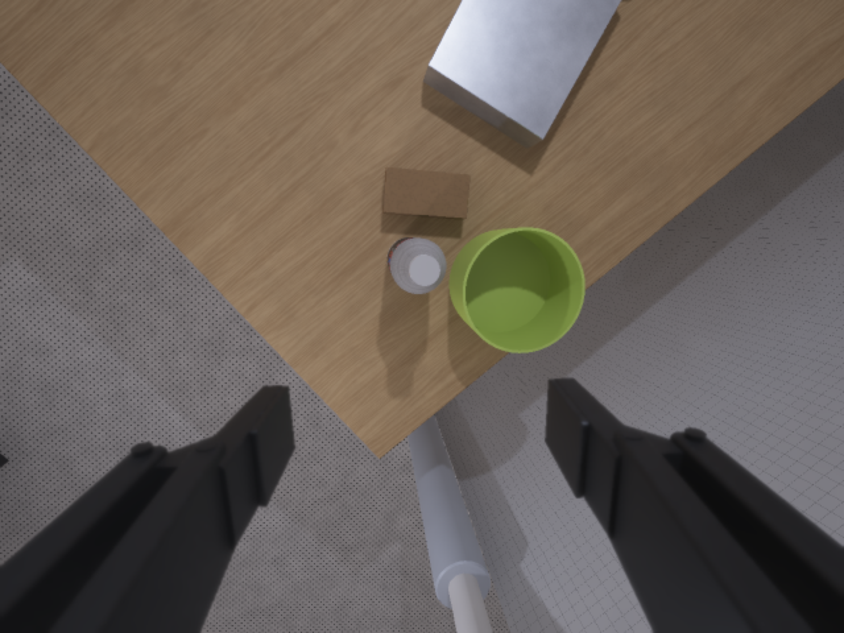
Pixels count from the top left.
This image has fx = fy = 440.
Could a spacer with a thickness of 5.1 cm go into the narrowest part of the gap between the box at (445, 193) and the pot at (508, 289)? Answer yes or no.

no

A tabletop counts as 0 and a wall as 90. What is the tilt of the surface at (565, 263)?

roughly 89°

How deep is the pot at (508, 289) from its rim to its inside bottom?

roughly 9.8 cm

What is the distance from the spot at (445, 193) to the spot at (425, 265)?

roughly 17.7 cm

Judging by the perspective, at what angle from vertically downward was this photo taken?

roughly 12°

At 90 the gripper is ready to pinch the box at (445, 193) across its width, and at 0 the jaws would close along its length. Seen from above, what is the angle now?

roughly 5°

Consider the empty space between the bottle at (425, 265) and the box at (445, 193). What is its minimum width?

roughly 2.9 cm

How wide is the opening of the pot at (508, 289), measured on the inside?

roughly 14.7 cm

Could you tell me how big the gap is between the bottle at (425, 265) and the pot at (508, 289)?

roughly 2.9 cm

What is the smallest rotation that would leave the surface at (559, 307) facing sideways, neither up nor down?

roughly 1°

